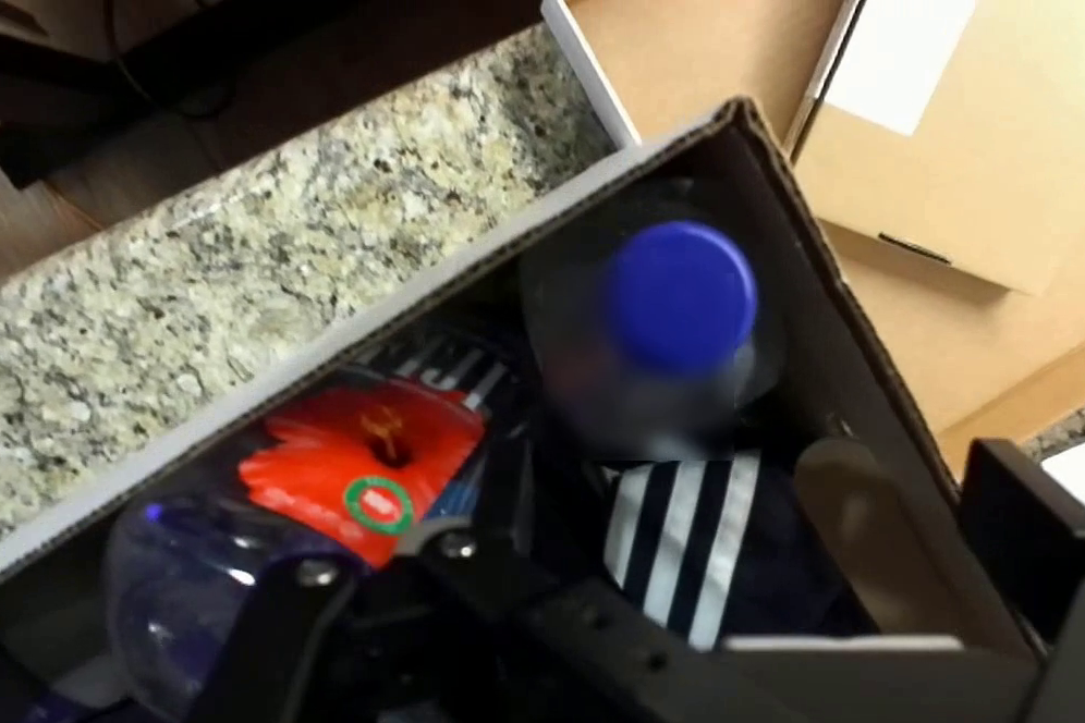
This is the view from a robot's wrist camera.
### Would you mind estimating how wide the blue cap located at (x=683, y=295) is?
That'd be about 1.2 inches.

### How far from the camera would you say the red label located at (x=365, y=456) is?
7.4 inches.

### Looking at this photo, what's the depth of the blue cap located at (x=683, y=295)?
It's 6.0 inches away.

